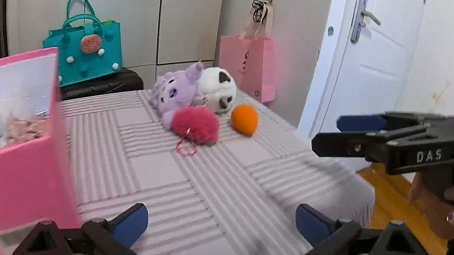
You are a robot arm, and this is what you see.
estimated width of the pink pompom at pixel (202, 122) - 6.3 cm
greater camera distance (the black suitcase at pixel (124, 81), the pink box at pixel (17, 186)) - The black suitcase
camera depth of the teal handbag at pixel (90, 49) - 69.3 cm
